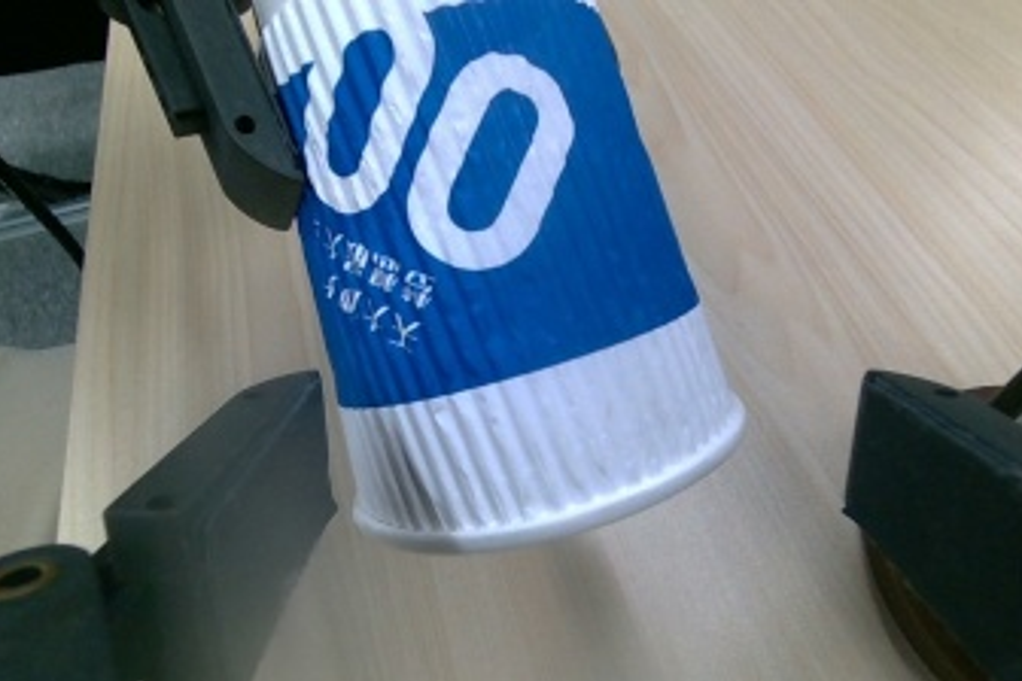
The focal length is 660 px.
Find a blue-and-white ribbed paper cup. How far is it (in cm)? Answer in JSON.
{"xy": [539, 402], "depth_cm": 9.5}
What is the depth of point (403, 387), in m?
0.098
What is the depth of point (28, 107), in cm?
139.2
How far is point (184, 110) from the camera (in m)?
0.105
